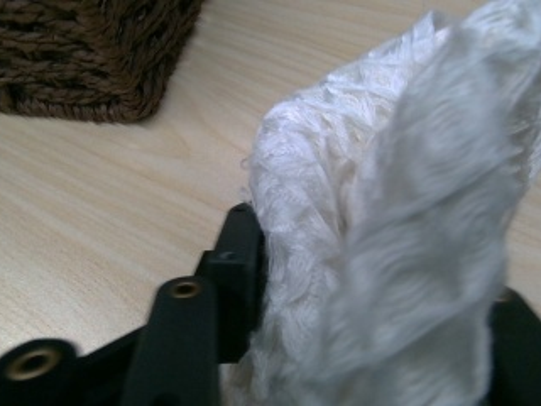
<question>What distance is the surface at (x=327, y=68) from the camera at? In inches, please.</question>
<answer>about 6.7 in</answer>
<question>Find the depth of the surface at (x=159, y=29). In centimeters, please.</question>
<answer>about 15.2 cm</answer>
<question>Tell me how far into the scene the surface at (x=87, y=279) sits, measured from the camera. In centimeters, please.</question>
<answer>about 12.4 cm</answer>
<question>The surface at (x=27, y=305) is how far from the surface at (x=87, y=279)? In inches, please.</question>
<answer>about 0.8 in</answer>
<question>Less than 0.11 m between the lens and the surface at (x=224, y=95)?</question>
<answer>no</answer>
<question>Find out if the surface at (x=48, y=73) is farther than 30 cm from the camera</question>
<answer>no</answer>
